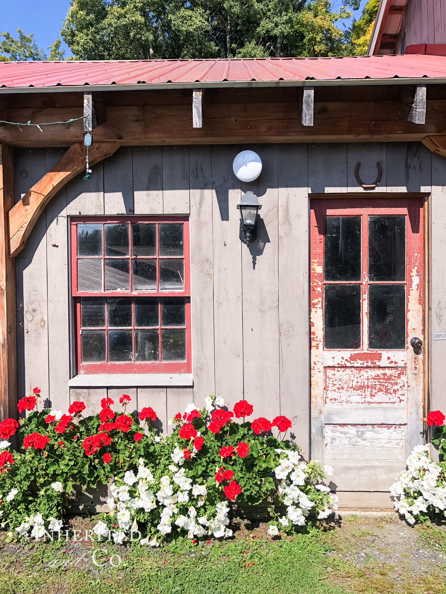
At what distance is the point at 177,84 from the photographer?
8.72ft

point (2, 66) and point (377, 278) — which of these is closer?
point (377, 278)

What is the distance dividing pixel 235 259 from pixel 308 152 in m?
1.11

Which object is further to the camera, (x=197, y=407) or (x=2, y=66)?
(x=2, y=66)

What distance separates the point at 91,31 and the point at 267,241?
16017 mm

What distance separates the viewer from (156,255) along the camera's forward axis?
128 inches

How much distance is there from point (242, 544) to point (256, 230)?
2.40 metres

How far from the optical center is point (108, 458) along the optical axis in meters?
2.73

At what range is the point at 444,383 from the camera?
10.3ft

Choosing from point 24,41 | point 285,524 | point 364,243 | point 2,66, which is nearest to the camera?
point 285,524

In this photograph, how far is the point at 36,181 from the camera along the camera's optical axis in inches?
125

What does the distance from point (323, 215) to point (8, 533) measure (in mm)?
3575

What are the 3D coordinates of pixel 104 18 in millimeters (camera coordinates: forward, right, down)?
(15125, -4889, -11496)

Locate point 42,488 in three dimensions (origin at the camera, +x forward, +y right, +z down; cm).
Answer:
(284, -140, 148)

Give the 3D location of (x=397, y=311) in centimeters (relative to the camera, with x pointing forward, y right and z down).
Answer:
(324, 154, 13)

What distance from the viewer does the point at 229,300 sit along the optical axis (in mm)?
3139

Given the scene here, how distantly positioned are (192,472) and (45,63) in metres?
4.67

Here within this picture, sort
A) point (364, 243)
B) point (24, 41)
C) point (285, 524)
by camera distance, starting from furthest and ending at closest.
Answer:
point (24, 41)
point (364, 243)
point (285, 524)

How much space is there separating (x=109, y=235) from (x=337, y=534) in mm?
3056

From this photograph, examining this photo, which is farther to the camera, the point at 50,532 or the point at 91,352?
the point at 91,352

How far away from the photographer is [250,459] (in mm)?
2748

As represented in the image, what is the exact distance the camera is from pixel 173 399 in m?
3.15

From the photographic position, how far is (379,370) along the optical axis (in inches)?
127
